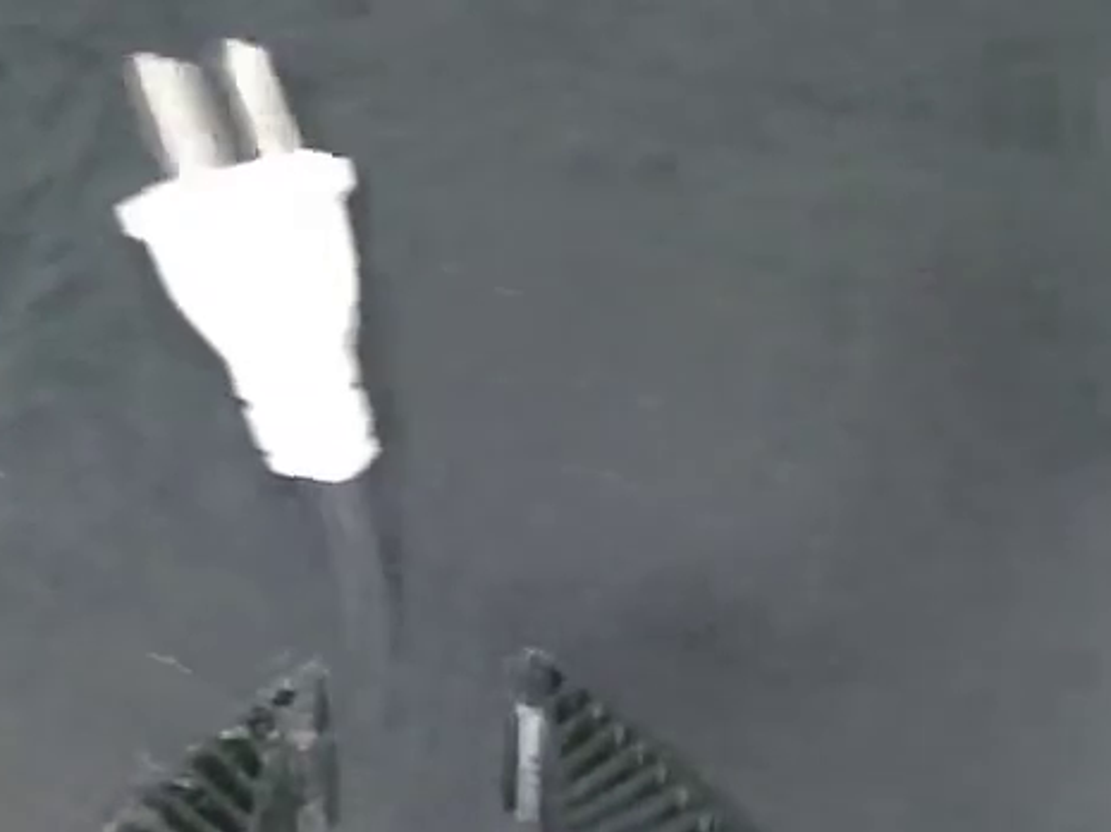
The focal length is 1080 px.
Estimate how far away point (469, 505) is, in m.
0.17
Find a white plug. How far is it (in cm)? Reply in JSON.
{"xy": [247, 240], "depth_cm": 14.6}
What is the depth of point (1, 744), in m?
0.17
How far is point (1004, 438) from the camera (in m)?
0.17
